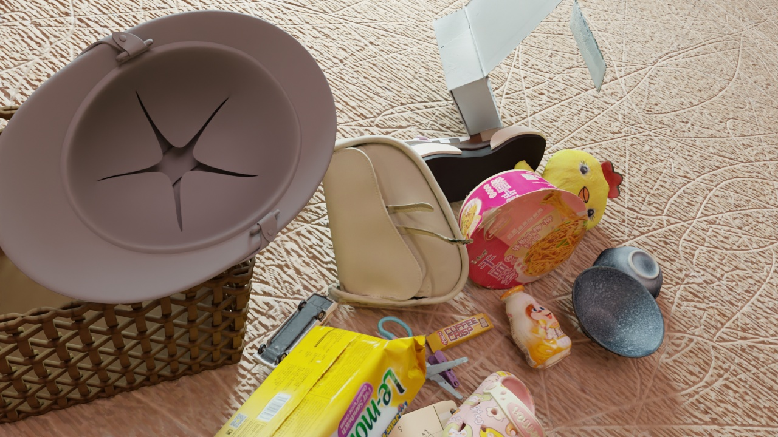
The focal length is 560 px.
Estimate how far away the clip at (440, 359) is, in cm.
68.8
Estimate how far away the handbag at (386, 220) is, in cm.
68.2
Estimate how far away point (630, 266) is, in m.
0.811
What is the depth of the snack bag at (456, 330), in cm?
72.7
